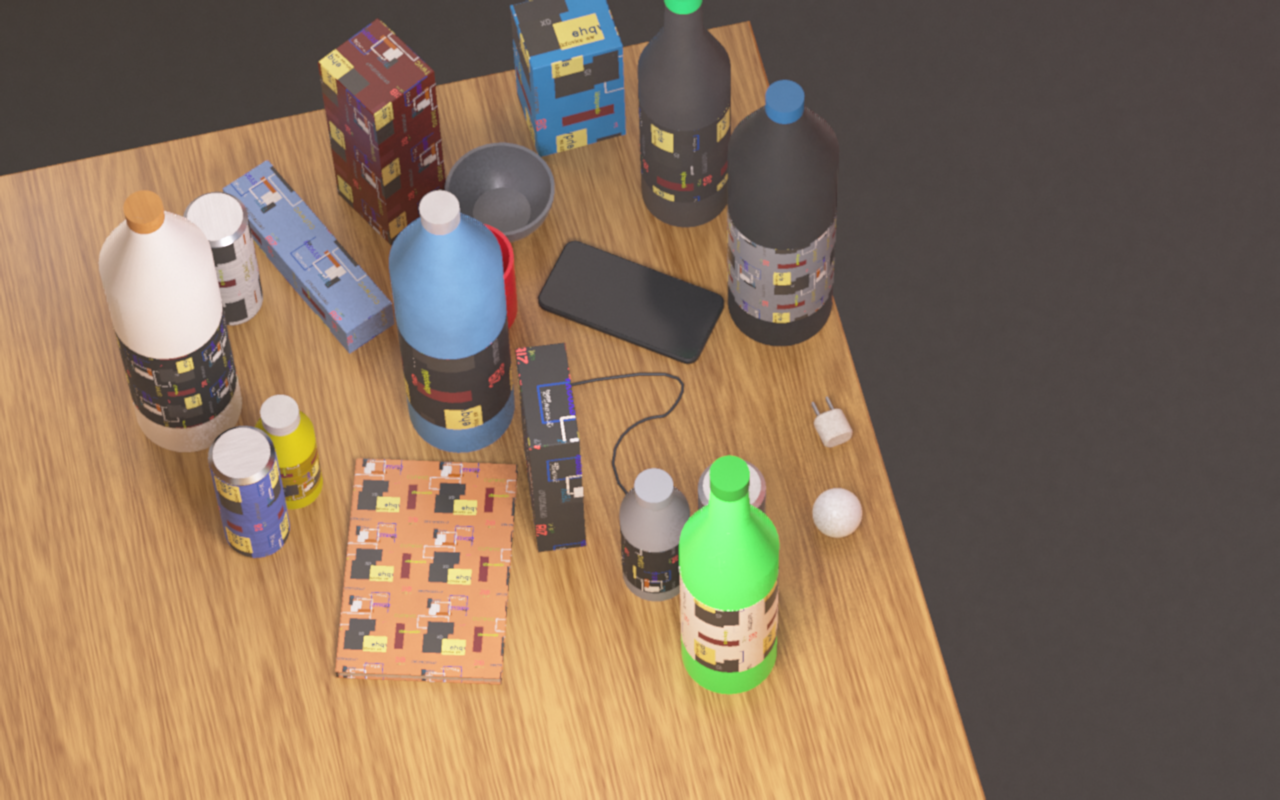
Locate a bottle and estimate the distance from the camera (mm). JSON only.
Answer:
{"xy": [652, 536], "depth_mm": 3252}

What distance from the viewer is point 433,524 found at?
3369mm

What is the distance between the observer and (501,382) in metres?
3.352

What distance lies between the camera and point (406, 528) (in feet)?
11.049

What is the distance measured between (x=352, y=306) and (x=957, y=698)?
1070 millimetres

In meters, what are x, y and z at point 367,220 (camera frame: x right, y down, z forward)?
(-0.231, -0.152, 3.519)

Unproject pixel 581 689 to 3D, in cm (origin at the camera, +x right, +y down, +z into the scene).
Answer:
(-4.7, 23.0, 330.8)

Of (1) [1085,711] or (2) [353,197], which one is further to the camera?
(1) [1085,711]

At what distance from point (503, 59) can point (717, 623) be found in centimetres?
158.1

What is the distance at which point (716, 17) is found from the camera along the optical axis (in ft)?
15.364

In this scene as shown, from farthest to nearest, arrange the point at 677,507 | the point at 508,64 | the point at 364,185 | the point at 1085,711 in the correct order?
the point at 508,64
the point at 1085,711
the point at 364,185
the point at 677,507

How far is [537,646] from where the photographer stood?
3327 mm

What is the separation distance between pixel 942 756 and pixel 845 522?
207mm

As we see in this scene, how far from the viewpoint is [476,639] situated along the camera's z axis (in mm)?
3318

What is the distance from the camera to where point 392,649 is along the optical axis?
130.51 inches

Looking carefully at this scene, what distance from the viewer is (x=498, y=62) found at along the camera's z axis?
465.8 cm

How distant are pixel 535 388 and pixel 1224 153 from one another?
1551 mm
